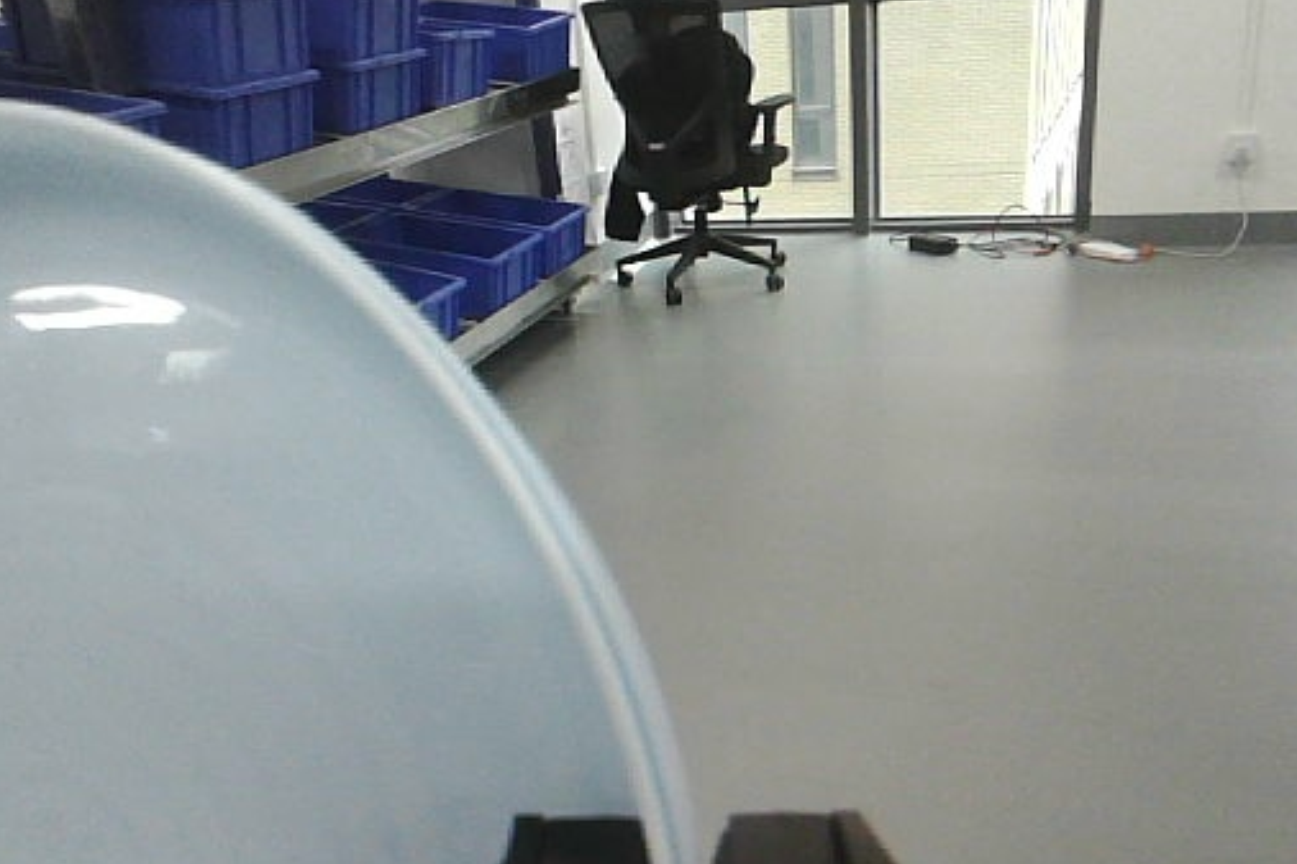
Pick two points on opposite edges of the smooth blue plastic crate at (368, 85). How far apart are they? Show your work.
Real span: about 15.0 cm
Edges: (364, 59), (377, 127)
Span in the image = sqrt((377 - 364)^2 + (127 - 59)^2) = 69 px
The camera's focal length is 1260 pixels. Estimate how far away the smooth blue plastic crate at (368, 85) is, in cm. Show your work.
Depth = focal length * real span / span in the image = 1260 * 15.0 / 69 = 273.9 cm
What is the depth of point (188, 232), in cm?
13.7
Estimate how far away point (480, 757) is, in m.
0.14
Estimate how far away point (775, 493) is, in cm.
273.7
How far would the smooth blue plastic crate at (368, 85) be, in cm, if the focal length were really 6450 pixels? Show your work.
Depth = focal length * real span / span in the image = 6450 * 15.0 / 69 = 1402.2 cm
